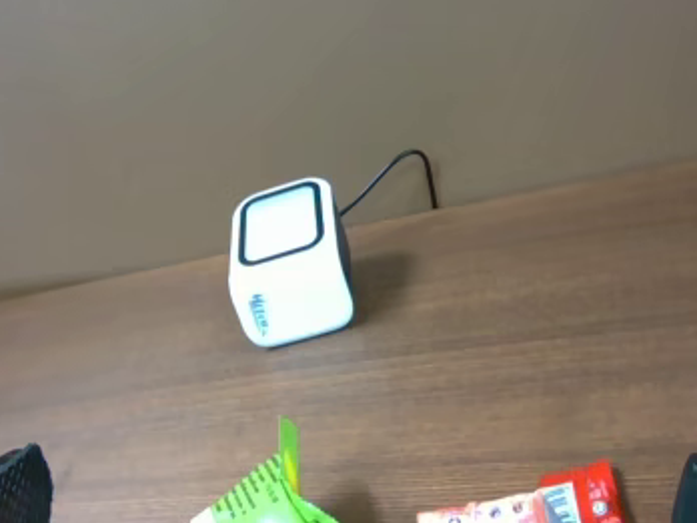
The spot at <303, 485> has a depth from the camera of 37 cm.
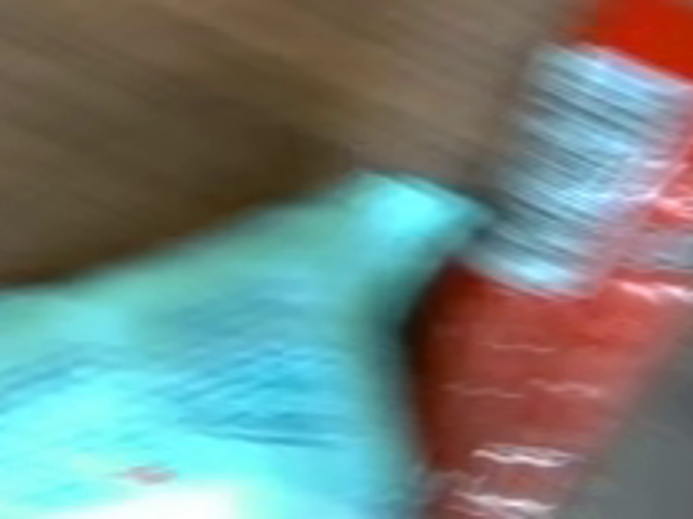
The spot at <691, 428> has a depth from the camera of 19 cm.
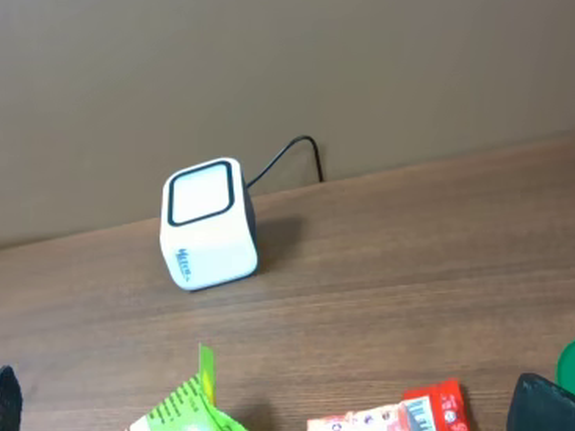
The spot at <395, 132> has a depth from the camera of 60 cm.
